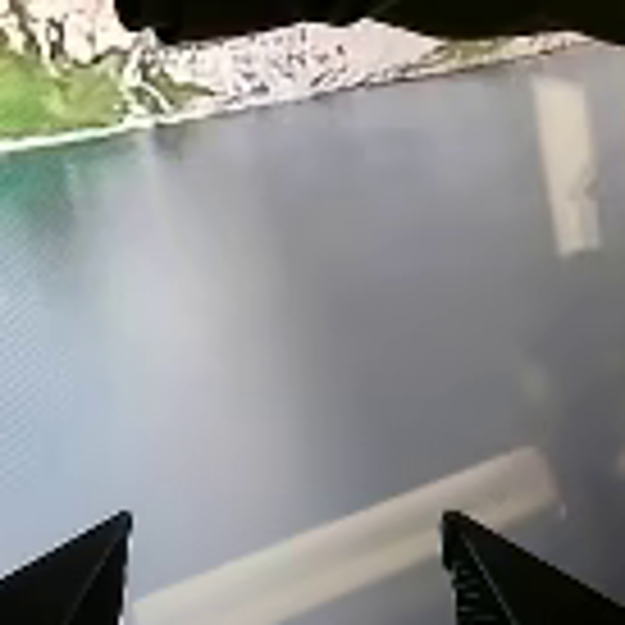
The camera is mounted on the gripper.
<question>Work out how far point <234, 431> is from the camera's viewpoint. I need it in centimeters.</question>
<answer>approximately 29.9 centimeters</answer>
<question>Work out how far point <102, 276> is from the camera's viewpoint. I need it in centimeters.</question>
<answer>approximately 28.0 centimeters</answer>
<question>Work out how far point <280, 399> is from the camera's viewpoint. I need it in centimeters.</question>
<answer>approximately 30.6 centimeters</answer>
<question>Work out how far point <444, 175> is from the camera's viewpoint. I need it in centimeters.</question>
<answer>approximately 33.3 centimeters</answer>
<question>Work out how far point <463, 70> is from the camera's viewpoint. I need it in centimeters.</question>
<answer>approximately 33.6 centimeters</answer>
